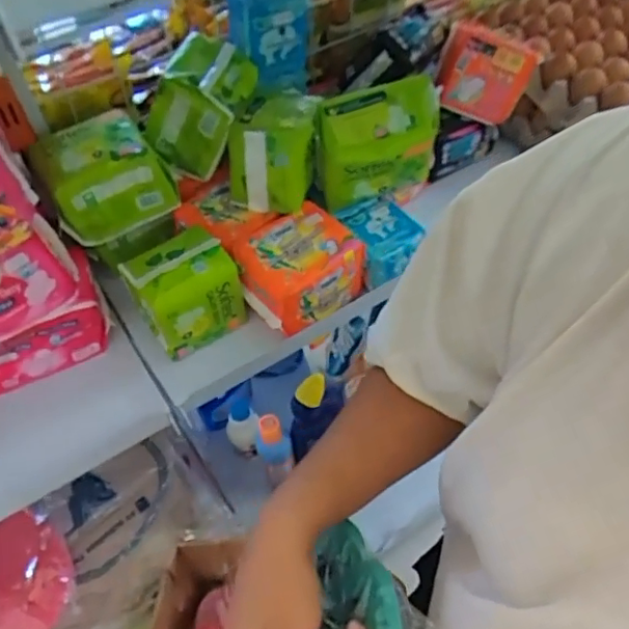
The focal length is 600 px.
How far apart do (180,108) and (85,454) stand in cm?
35.7

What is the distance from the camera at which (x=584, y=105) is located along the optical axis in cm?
74.6

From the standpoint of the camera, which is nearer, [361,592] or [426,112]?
[361,592]

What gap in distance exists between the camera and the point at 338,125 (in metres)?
0.625

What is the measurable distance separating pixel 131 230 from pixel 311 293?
216 millimetres

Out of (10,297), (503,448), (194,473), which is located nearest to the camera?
(503,448)

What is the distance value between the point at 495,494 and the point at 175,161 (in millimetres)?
503

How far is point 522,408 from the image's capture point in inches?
12.51

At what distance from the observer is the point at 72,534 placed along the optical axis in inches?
30.86

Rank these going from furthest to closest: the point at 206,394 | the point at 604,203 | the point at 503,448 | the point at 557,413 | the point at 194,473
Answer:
the point at 194,473, the point at 206,394, the point at 503,448, the point at 557,413, the point at 604,203

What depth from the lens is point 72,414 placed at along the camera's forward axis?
0.633 metres

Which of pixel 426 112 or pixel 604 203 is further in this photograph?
pixel 426 112

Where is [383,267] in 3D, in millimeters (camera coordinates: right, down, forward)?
(74, -51, 652)

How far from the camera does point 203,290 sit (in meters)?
0.577

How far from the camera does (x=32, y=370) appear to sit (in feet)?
2.008

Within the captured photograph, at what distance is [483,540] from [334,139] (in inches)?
16.14

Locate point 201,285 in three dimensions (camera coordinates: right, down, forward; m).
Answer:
(-0.107, -0.027, 0.575)

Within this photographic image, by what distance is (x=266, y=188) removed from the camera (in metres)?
0.639

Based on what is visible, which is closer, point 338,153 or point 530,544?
point 530,544

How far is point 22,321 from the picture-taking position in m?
0.574

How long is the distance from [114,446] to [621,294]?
486mm

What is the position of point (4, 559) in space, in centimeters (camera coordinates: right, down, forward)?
(-37.8, 30.0, 73.9)

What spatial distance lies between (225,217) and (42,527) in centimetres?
46.4
